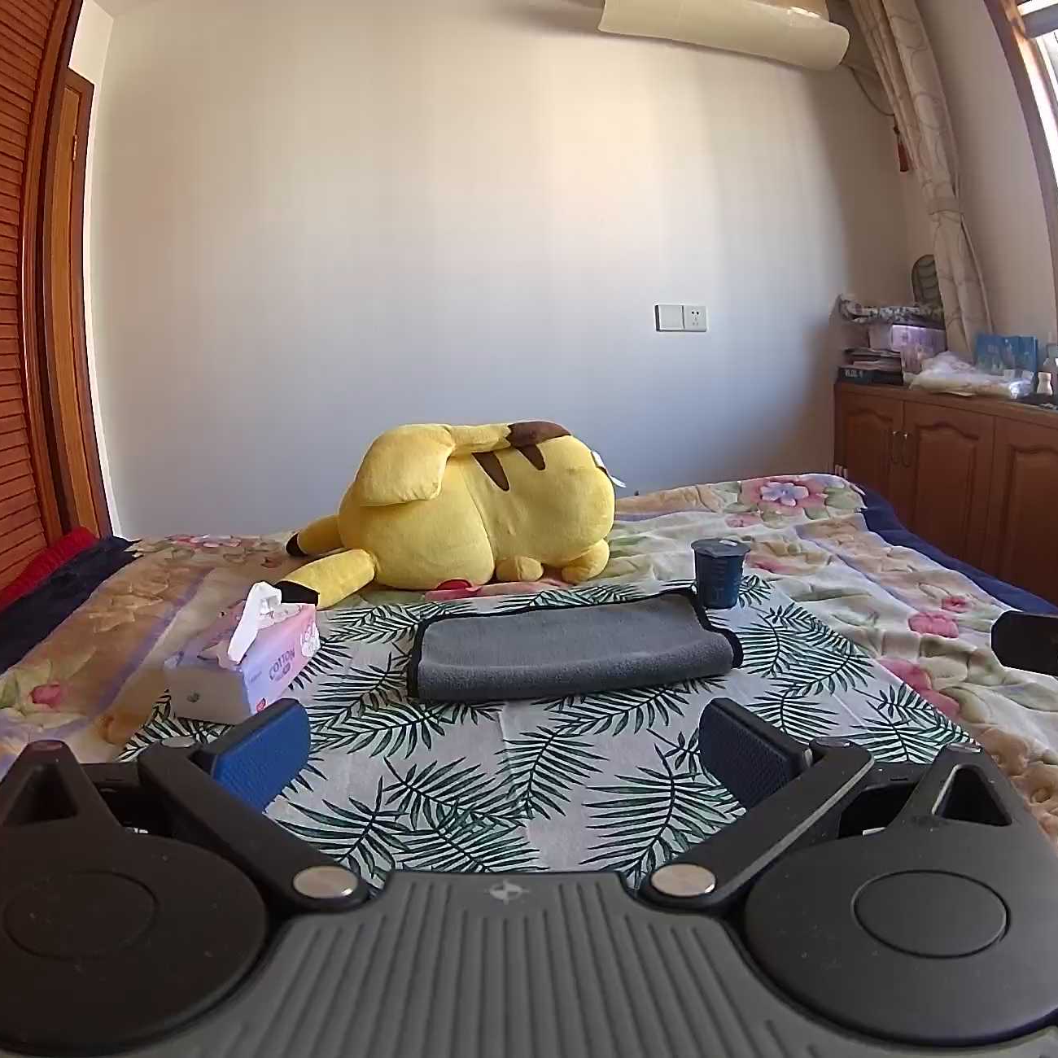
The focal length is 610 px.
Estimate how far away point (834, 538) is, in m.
0.923
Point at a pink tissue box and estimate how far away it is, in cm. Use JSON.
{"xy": [207, 692], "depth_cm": 45.6}
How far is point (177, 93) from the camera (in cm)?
130.7
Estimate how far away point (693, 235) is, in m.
1.644
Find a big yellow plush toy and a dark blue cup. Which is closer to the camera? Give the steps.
Big yellow plush toy: at (478, 504), depth ≈ 80.9 cm
Dark blue cup: at (717, 560), depth ≈ 63.9 cm
Comparison: 63.9 < 80.9
Closer to the camera: dark blue cup
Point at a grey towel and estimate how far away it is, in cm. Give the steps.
Position in the image: (654, 640)
Endpoints: (409, 667), (727, 630)
Size in pixels = √((727 − 409)² + (667 − 630)²) = 320 px
Actual size ≈ 28.7 cm
Distance from the camera = focal length × actual size ÷ size in pixels = 610 × 28.7 ÷ 320 = 54.7 cm
